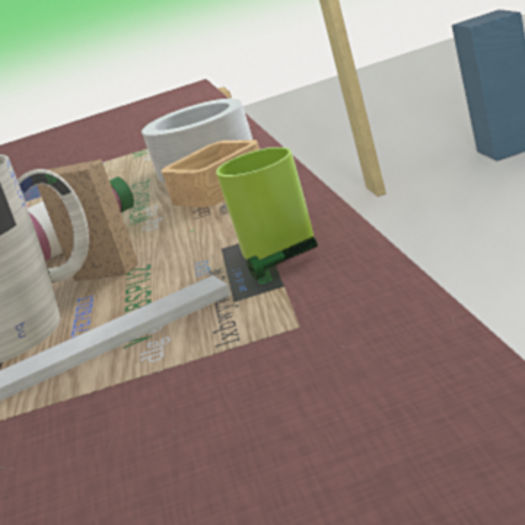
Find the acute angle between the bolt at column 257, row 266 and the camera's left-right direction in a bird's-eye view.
25°
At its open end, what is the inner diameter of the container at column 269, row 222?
49 mm
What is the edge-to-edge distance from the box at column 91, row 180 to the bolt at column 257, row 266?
115 mm
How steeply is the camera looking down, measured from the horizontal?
21°
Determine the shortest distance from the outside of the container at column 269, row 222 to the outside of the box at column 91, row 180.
88 mm
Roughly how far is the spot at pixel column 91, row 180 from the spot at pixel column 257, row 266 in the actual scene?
144 mm
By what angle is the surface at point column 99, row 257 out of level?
90°
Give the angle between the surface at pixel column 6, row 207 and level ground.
89°
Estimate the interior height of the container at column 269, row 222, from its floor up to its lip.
58 mm
